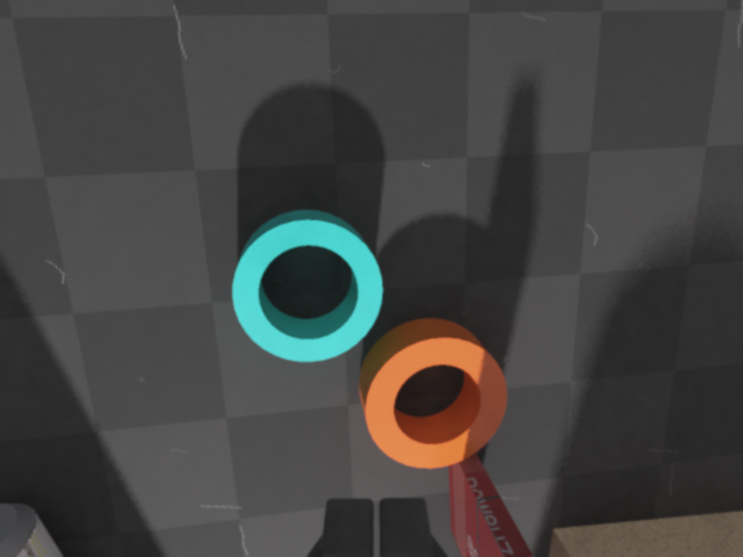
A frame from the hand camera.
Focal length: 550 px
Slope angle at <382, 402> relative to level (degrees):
0
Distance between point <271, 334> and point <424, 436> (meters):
0.071
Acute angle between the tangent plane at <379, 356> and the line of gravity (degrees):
0
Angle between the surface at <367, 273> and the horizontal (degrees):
0
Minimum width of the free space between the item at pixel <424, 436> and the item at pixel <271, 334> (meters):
0.013
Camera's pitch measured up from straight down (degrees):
19
